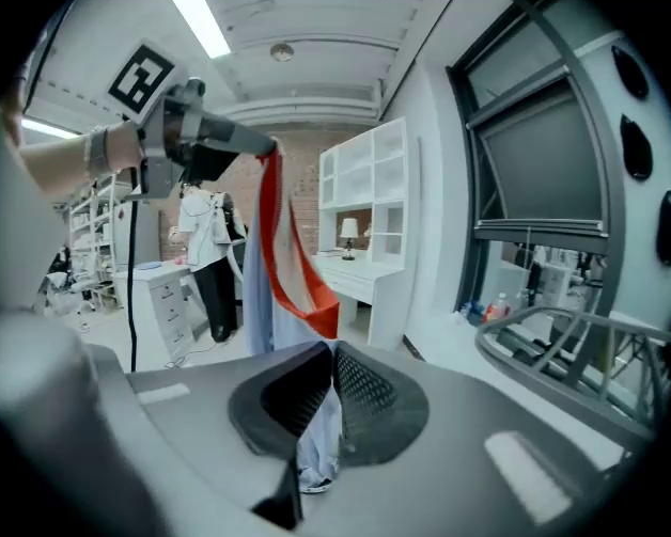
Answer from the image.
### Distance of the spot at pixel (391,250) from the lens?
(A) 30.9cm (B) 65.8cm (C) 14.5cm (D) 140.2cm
D

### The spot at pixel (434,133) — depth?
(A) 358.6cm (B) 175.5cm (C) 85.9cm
C

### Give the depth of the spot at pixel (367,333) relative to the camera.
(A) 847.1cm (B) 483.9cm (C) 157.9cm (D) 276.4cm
C

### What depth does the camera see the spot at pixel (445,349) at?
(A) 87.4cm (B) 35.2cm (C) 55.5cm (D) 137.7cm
A

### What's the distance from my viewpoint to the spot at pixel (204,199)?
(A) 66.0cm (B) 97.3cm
B

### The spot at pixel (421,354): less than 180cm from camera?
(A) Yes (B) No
A

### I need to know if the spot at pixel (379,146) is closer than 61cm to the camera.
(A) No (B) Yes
A

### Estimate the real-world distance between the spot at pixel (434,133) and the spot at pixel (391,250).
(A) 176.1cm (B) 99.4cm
B

